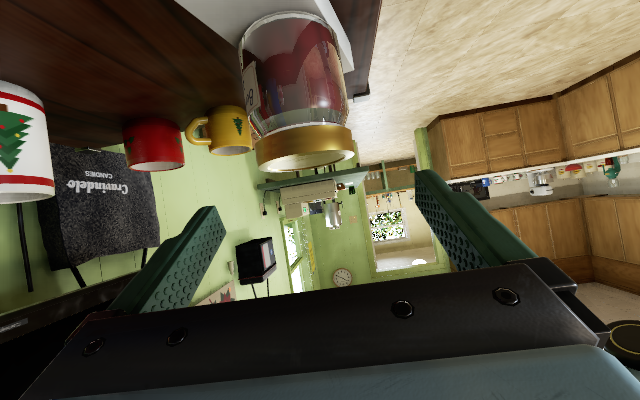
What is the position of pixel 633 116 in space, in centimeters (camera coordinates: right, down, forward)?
(288.8, -76.9, 248.0)

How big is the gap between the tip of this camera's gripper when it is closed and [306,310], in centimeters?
9.5

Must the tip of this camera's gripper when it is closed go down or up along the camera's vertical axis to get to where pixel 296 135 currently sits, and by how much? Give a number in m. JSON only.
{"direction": "up", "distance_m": 0.043}

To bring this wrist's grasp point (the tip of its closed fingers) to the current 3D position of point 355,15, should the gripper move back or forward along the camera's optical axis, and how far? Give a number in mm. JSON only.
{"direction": "forward", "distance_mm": 76}

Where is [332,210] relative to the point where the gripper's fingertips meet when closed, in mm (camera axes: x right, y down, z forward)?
(143, 115, 2858)

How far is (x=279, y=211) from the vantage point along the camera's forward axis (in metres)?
2.341

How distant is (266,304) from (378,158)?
6.609 m

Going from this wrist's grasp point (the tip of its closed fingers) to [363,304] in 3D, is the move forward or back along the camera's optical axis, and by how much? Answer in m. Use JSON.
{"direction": "back", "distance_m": 0.093}

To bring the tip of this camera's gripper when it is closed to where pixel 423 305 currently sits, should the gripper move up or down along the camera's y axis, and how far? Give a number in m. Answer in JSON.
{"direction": "down", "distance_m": 0.020}

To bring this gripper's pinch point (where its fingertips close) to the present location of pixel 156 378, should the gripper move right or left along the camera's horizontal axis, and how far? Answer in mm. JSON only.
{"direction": "left", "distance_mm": 29}

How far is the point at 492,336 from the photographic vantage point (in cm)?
4.8

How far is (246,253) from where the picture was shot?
1.337m

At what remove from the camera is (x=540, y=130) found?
3.310 m

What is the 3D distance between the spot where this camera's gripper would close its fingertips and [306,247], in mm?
3291

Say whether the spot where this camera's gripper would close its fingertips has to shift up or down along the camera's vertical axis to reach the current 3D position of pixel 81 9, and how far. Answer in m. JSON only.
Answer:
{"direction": "up", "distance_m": 0.130}

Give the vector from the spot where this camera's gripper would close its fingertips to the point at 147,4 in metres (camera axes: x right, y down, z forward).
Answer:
(-0.116, -0.137, 0.032)

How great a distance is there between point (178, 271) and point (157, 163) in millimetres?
372

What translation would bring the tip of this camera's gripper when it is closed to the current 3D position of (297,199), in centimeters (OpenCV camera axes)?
(-15.0, -0.6, 168.1)

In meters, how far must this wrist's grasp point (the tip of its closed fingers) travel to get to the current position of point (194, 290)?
0.073

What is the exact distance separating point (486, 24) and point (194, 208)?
1954 millimetres
